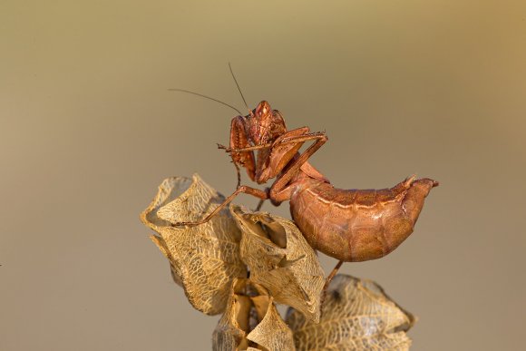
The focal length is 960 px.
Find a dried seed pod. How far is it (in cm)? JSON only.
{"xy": [197, 245], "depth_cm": 10.4}
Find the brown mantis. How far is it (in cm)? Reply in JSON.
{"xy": [315, 191], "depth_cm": 12.2}
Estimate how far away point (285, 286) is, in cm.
10.2
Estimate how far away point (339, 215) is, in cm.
11.8
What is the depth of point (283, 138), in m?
0.123
